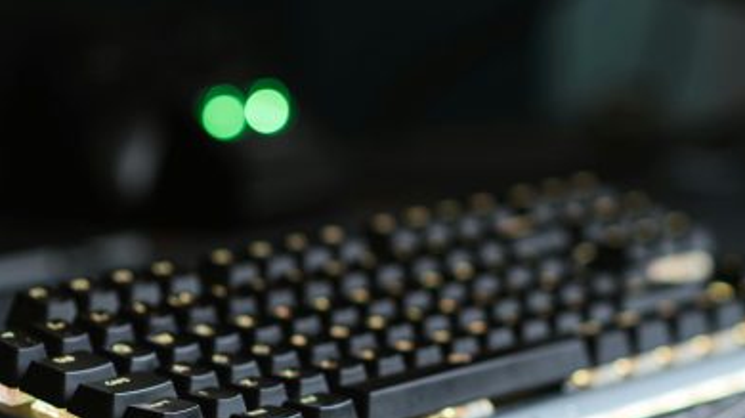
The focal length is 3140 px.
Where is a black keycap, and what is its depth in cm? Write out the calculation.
Position in the image: (467, 384)
Endpoints: (360, 411), (587, 355)
Size in the image = √((587 - 360)² + (411 - 355)²) = 234 px
Real size ≈ 8.3 cm
Depth = focal length × real size / size in the image = 3140 × 8.3 / 234 = 111.4 cm
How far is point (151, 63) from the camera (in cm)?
149.0
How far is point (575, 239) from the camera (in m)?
1.32
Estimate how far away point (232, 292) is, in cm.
117.6
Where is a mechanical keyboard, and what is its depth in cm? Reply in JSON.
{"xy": [358, 357], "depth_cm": 111.8}
